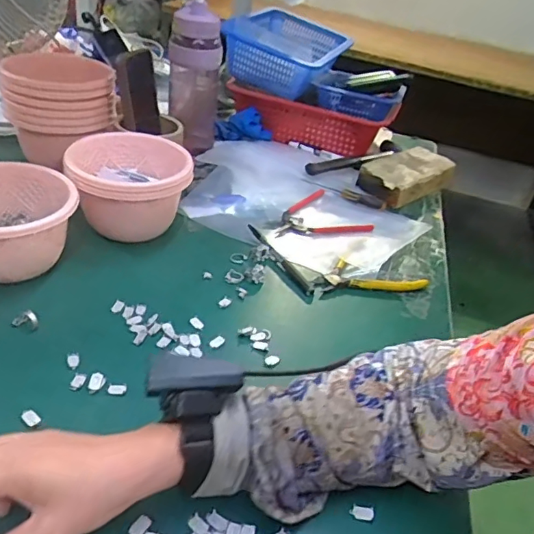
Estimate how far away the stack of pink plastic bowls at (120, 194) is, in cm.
65.6
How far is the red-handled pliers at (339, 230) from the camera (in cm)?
76.3
